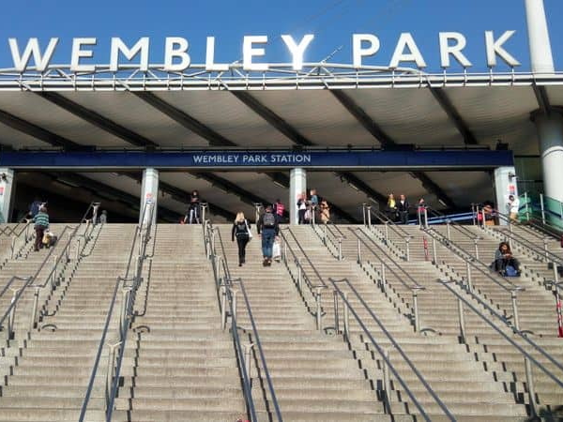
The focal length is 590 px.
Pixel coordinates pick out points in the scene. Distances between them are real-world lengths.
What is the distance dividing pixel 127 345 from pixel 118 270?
16.2 feet

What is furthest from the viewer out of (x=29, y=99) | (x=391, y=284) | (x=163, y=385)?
(x=29, y=99)

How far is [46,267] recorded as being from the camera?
42.3 feet

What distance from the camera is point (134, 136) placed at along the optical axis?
83.4 feet

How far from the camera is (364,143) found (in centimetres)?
2629

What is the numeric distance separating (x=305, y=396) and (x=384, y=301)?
4.32 m

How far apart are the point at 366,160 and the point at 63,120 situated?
12.9 metres

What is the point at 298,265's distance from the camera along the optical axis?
11.5 meters

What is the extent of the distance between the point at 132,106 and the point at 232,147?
524 cm

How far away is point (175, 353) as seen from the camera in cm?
766

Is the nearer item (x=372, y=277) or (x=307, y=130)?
(x=372, y=277)

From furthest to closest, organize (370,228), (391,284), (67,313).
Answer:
(370,228) → (391,284) → (67,313)

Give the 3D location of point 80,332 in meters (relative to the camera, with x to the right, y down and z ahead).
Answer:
(-2.96, 1.79, 8.52)

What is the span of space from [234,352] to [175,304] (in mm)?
2867

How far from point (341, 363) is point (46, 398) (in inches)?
141

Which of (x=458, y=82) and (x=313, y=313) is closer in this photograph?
(x=313, y=313)

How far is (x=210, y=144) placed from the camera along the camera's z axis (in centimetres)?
2608

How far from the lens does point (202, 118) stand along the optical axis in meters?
23.7

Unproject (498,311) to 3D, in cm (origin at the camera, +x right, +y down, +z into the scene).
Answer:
(376, 175, 1040)

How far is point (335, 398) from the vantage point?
675cm

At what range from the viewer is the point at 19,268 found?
1264 centimetres

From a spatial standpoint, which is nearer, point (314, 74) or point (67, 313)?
point (67, 313)

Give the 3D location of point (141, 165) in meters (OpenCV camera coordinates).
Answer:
(-6.20, -2.01, 25.70)
